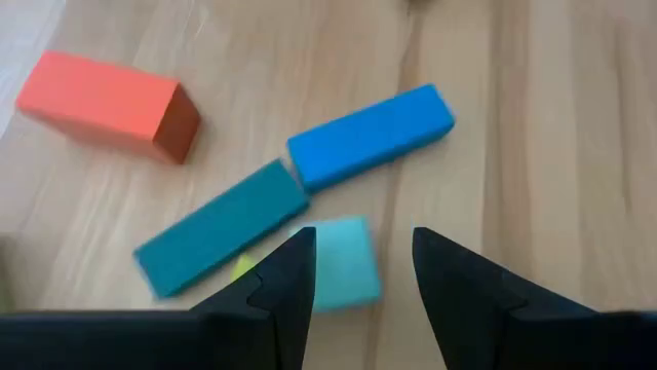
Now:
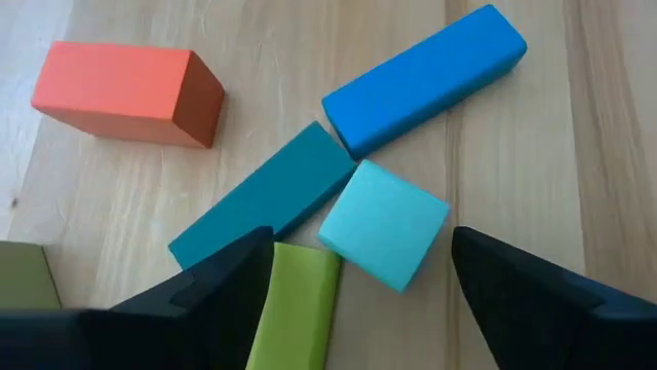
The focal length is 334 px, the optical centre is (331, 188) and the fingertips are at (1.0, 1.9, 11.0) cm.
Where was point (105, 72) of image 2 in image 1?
[94, 87]
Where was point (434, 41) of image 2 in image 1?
[386, 106]
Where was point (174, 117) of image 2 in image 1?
[154, 137]
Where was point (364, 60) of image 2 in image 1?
[329, 109]
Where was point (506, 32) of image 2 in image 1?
[439, 109]
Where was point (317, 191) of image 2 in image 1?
[273, 218]
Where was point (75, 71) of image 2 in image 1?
[65, 81]
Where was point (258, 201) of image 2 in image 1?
[220, 221]
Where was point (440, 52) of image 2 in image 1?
[388, 116]
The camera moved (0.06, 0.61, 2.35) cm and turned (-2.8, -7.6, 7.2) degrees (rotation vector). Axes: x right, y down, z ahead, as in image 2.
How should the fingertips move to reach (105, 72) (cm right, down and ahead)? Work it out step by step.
In image 1: (94, 87)
Lens distortion: small
With the camera's turn undone = (94, 87) rotated by (2.8, 7.6, -7.2) degrees = (142, 104)
Shift in x = 142 - 105 = 37 px
Pixels from centre = 142 - 331 = -189 px
Depth = (focal length * move right - pixels from centre * move ahead) / shift = (334 * 0.06 - (-189) * 2.35) / 37 = (20.04 - (-444.15)) / 37 = 464.19 / 37 = 12.5 cm
Right of the camera ≈ -8.6 cm
Down from the camera ≈ -4.4 cm
Offset = (right, down, depth) - fingertips = (-8.6, -4.4, 12.5) - (1.0, 1.9, 11.0) = (-9.6, -6.3, 1.5) cm
Between the fingers? no
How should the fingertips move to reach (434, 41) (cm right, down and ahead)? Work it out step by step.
In image 1: (386, 106)
Lens distortion: small
With the camera's turn undone = (386, 106) rotated by (2.8, 7.6, -7.2) degrees = (421, 76)
Shift in y = 76 - 41 = 35 px
Pixels from centre = 76 - 188 = -112 px
Depth = (focal length * move down - pixels from centre * move ahead) / shift = (334 * 0.61 - (-112) * 2.35) / 35 = (203.74 - (-263.2)) / 35 = 466.94 / 35 = 13.3 cm
Right of the camera = (x - centre x) * depth / focal length = (434 - 331) * 13.3 / 334 = 4.1 cm
Down from the camera = (y - centre y) * depth / focal length = (41 - 188) * 13.3 / 334 = -5.9 cm
Offset = (right, down, depth) - fingertips = (4.1, -5.9, 13.3) - (1.0, 1.9, 11.0) = (3.1, -7.8, 2.3) cm
Between the fingers? no
